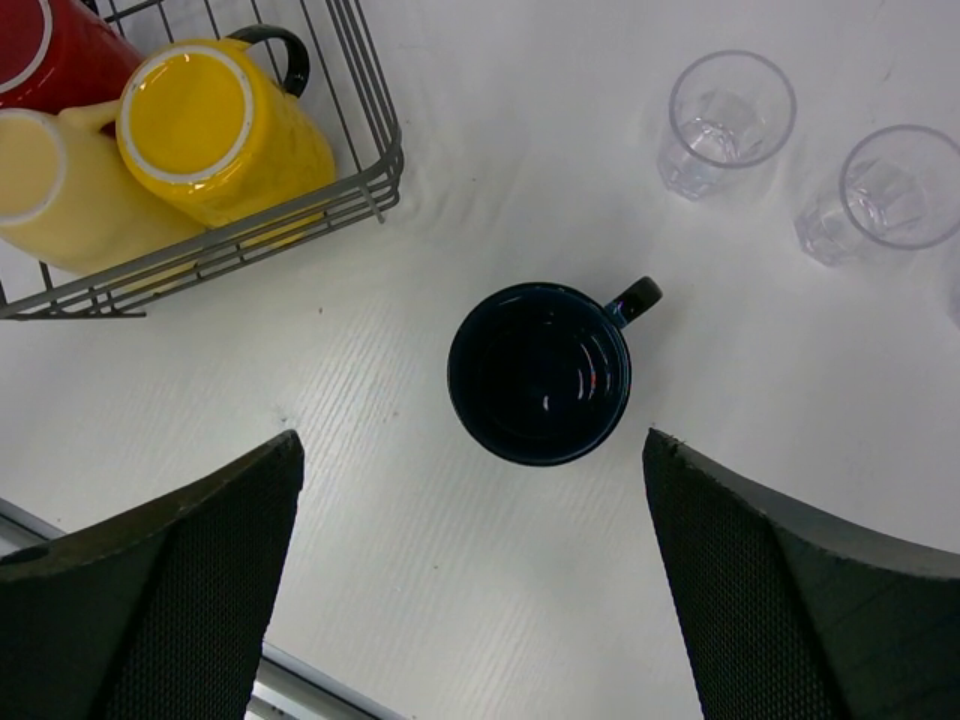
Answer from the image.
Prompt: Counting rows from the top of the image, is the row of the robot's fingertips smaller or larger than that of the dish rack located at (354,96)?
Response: Larger

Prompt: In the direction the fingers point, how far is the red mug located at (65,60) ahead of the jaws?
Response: About 23.1 centimetres

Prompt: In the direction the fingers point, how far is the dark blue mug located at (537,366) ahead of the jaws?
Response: About 15.0 centimetres

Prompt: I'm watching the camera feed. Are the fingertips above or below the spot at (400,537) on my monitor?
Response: Above

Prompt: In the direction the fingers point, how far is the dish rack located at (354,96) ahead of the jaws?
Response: About 30.8 centimetres

